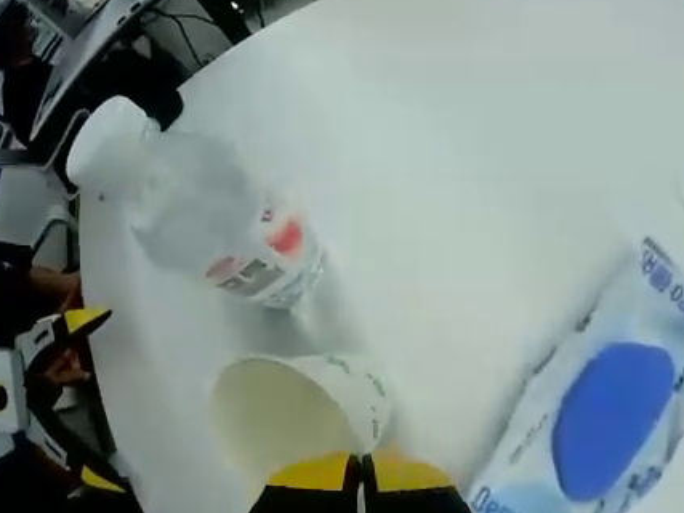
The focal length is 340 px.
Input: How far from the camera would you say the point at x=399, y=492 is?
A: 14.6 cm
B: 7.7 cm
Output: B
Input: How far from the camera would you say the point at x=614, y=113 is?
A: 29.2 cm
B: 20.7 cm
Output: B
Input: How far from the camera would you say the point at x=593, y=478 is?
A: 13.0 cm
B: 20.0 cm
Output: A
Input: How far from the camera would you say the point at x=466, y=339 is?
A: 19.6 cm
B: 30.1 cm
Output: A
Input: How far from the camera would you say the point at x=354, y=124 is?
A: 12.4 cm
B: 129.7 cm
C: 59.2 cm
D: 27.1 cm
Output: D
